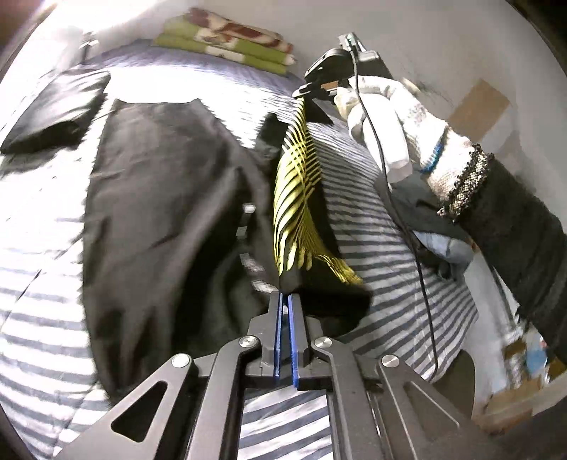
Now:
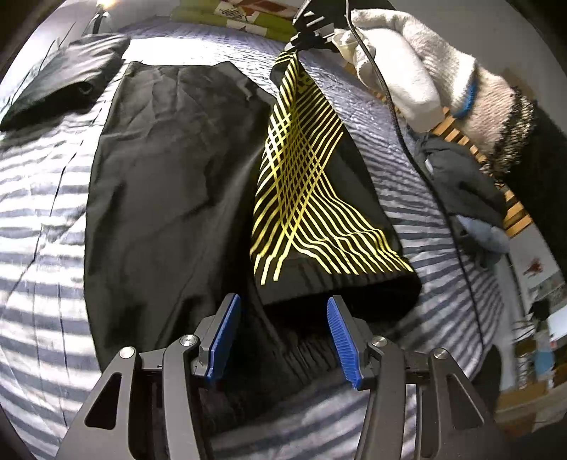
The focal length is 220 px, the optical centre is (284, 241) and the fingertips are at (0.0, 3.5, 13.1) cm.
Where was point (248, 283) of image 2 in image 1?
[205, 302]
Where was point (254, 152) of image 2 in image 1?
[214, 190]
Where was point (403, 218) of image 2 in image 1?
[353, 239]
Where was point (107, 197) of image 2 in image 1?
[96, 229]
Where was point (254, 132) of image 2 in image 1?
[215, 170]
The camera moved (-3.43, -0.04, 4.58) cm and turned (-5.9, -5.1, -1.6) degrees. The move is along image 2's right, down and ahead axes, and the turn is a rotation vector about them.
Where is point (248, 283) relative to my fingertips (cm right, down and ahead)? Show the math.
Same point in image 1: (205, 302)
Lens distortion: too large to triangulate
Depth ≈ 15.6 cm
Right of the camera = (x - centre x) · depth / focal length = (248 - 284) · 15.6 / 220 = -2.6 cm
Down from the camera = (y - centre y) · depth / focal length = (283 - 241) · 15.6 / 220 = 3.0 cm
Offset = (right, down, depth) - fingertips = (-2.6, 3.0, 15.6) - (0.0, 3.5, 13.1) = (-2.6, -0.5, 2.5) cm
Would closing now pinch that exact spot? no
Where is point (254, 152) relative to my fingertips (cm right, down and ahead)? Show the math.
Same point in image 1: (214, 190)
Lens distortion: too large to triangulate
Depth ≈ 22.7 cm
Right of the camera ≈ -3.3 cm
Down from the camera ≈ -9.8 cm
Offset = (right, down, depth) - fingertips = (-3.3, -9.8, 22.7) - (0.0, 3.5, 13.1) = (-3.3, -13.3, 9.6) cm
Would closing now pinch that exact spot? no
